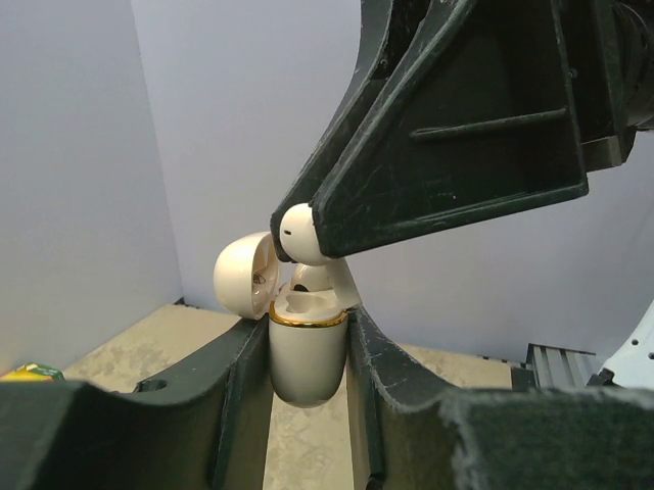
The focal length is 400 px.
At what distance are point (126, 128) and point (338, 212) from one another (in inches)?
31.04

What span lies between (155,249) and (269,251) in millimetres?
795

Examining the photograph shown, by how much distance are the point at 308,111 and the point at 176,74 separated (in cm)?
27.6

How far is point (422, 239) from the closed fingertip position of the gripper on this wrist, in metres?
0.56

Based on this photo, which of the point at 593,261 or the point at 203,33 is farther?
the point at 203,33

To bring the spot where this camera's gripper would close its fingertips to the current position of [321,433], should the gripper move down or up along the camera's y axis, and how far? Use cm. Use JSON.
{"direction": "down", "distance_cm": 21.8}

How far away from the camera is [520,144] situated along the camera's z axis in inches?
4.50

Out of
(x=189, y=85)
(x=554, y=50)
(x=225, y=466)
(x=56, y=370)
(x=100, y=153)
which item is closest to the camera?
(x=225, y=466)

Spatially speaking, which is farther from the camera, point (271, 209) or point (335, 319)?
point (271, 209)

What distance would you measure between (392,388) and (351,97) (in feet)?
0.28

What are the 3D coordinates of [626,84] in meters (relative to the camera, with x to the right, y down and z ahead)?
(0.107, -0.060, 0.144)

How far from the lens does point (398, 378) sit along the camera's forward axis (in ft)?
0.26

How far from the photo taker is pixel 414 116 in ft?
0.32

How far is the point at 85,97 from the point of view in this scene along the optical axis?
657 mm

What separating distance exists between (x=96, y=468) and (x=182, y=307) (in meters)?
0.88

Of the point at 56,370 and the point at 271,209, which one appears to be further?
the point at 271,209

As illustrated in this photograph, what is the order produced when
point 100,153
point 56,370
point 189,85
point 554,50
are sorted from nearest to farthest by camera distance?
point 554,50
point 56,370
point 100,153
point 189,85

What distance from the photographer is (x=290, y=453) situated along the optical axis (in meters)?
0.49

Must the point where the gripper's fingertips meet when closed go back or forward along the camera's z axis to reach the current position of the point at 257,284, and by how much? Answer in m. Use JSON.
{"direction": "back", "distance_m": 0.036}

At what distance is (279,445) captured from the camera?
1.651 feet

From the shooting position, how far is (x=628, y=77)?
144mm

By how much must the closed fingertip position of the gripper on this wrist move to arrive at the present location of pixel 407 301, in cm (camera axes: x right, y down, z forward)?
(14.3, 7.3, 58.2)

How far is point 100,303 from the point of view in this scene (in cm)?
71.9

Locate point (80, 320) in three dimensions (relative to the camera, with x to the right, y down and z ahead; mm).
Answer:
(-440, 125, 685)

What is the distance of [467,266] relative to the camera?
26.35 inches

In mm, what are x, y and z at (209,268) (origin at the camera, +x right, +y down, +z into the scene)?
(-271, 45, 874)

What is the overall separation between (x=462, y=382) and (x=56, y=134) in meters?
0.74
